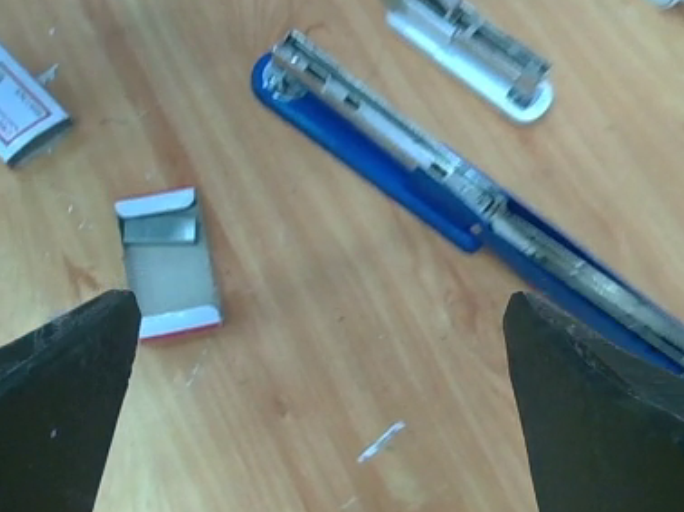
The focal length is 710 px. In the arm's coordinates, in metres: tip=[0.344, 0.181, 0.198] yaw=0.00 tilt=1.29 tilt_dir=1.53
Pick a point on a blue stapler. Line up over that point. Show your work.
Blue stapler: pixel (295, 78)
Going straight down, the gripper lands at: (277, 426)
Gap right in the picture ~ 0.001 m
Gap up in the picture ~ 0.170 m
Picture right, in the arm's axes = (cos(yaw), sin(yaw)) = (cos(0.00), sin(0.00)) = (1.000, 0.000)
Picture up, in the arm's axes = (-sin(yaw), cos(yaw)) = (0.000, 1.000)
Move = gap right * picture right + gap up * picture up = 0.001 * (1.000, 0.000) + 0.170 * (0.000, 1.000) = (0.001, 0.170) m
Target = tip + move = (0.344, 0.181) + (0.001, 0.170) = (0.345, 0.351) m
Length of the move = sqrt(0.001**2 + 0.170**2) = 0.170 m
Lined up already (within 0.02 m)? 0.170 >= 0.02, so no
